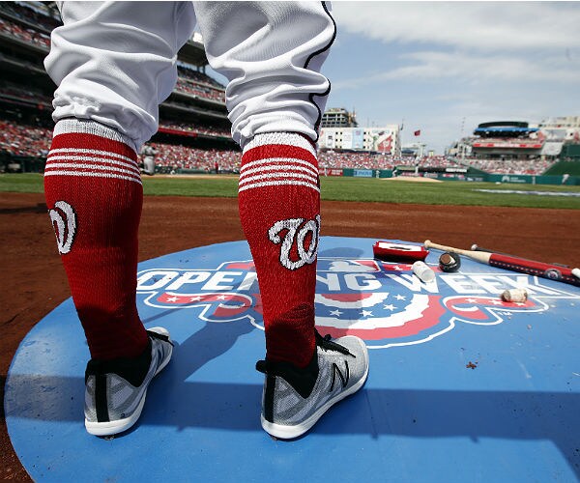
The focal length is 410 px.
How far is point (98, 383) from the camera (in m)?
0.612
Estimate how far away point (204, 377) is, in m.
0.641
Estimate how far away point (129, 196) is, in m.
0.615
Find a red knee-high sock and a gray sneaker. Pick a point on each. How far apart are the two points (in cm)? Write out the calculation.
Red knee-high sock: at (99, 232), depth ≈ 60.8 cm
Gray sneaker: at (311, 385), depth ≈ 61.2 cm
Gap in the image plane ≈ 39.4 cm
Depth gap = 61.2 − 60.8 = 0.4 cm
Straight-line distance = √(gap in the image plane² + depth gap²) = √(39.4² + 0.4²) = 39.4 cm
